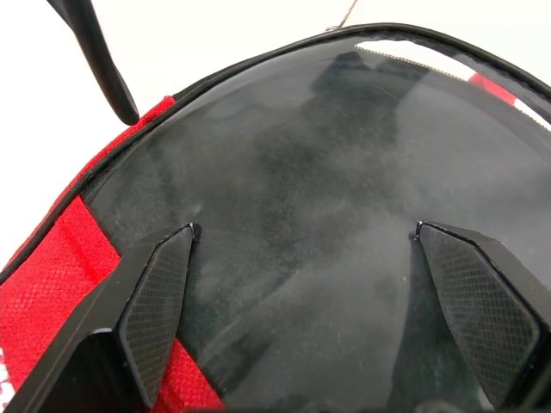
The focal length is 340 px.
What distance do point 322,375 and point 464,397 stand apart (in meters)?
0.035

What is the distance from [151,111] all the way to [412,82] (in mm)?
105

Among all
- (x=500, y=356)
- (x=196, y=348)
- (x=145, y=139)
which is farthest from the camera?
(x=145, y=139)

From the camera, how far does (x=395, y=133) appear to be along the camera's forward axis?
125 mm

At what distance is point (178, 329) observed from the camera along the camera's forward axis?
0.302ft

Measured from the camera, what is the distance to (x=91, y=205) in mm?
109

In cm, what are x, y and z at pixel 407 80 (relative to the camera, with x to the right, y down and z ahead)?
(5.6, -5.1, 13.7)

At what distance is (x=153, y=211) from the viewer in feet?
0.359

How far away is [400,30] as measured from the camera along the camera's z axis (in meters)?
0.162

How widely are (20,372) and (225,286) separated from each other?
56 millimetres

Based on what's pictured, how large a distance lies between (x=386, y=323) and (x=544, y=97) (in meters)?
0.121

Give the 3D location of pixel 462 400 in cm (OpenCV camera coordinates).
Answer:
(4.7, 4.8, 8.3)

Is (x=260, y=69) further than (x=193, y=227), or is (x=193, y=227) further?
(x=260, y=69)

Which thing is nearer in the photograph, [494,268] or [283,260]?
[494,268]

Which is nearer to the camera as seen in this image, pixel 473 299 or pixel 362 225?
pixel 473 299

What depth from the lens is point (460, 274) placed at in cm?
8.1

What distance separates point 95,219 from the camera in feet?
0.348

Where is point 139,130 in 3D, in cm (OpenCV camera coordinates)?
(-4.8, -2.8, 12.5)

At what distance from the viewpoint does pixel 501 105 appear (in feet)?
0.428

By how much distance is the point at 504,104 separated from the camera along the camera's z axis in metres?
0.131

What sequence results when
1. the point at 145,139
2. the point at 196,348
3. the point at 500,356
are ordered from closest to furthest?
1. the point at 500,356
2. the point at 196,348
3. the point at 145,139

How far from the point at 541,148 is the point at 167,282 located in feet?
0.433
